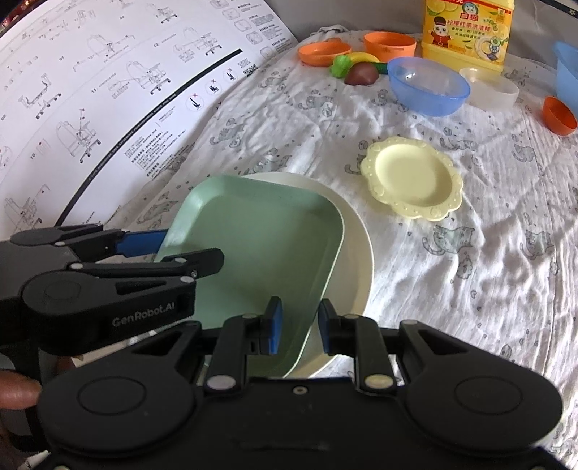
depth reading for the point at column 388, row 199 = 0.213m.
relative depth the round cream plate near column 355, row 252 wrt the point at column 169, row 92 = -0.171m.
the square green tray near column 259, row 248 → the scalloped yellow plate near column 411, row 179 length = 0.152m.
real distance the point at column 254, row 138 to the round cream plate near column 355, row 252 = 0.206m.
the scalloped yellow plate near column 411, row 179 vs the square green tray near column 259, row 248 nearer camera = The square green tray.
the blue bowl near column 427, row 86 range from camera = 0.288m.
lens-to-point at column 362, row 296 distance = 0.166m.
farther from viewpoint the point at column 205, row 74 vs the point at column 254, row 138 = The point at column 205, row 74.
